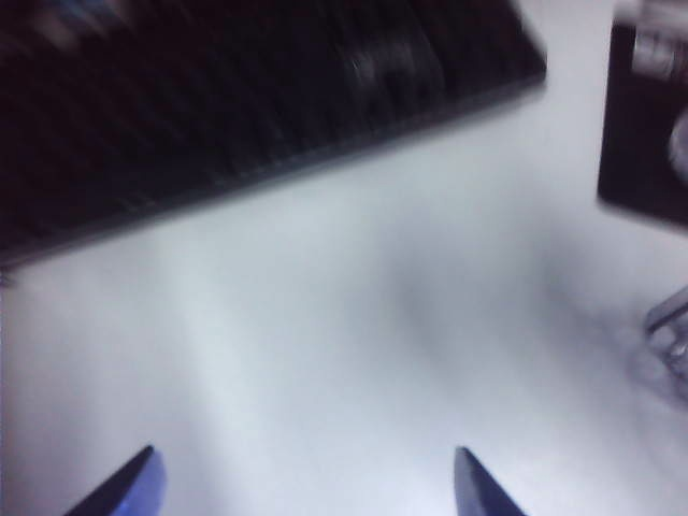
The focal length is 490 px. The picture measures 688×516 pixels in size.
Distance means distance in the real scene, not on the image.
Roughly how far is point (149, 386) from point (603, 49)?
1.415ft

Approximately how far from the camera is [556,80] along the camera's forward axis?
39.4 cm

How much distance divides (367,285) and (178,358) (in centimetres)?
12.1

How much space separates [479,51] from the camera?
34.1 cm

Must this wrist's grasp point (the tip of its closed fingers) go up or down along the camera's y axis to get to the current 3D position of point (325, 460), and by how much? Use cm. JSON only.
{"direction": "down", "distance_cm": 7.4}

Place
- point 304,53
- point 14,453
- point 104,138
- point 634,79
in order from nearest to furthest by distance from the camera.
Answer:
1. point 14,453
2. point 104,138
3. point 304,53
4. point 634,79

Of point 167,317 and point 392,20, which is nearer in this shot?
point 167,317

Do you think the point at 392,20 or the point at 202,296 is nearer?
the point at 202,296

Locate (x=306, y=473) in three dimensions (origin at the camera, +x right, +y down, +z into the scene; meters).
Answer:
(-0.025, 0.117, 0.268)

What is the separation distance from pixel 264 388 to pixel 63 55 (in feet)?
0.793

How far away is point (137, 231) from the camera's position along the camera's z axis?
31.3 centimetres

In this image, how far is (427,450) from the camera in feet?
0.911

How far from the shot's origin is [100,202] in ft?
0.954

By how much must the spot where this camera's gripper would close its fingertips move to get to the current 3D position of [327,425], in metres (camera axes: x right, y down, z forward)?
(-0.005, 0.057, 0.184)

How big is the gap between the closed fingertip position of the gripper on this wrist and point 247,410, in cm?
19.6

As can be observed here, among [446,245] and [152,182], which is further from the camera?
[446,245]

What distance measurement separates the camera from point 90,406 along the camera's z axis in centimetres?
27.2

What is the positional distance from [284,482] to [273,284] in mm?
114

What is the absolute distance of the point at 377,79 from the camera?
1.076ft

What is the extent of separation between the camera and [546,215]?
1.130ft

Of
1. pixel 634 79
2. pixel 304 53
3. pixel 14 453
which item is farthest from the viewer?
pixel 634 79

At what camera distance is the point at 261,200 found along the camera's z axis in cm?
32.9

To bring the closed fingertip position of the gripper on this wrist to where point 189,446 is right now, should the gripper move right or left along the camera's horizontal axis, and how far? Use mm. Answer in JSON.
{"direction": "left", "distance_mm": 80}

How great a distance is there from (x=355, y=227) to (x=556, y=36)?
25.3cm

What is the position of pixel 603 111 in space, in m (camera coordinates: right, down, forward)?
(0.197, -0.117, 0.386)

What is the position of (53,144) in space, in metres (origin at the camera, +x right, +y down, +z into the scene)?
(-0.177, -0.068, 0.289)

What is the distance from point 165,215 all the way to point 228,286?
0.215 feet
